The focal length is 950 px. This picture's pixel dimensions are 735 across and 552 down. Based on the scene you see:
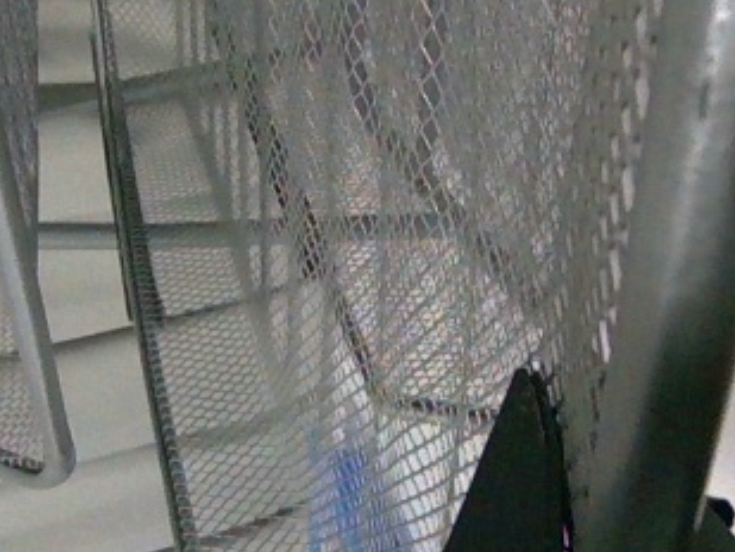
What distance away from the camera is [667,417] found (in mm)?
63

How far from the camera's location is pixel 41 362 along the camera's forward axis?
0.661 ft

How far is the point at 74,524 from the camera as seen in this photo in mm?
673

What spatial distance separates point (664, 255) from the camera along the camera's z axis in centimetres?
5.8

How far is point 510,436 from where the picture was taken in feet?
0.28

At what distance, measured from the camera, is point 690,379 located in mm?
61

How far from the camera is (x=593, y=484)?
0.07 meters

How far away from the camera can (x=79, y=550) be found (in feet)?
2.26
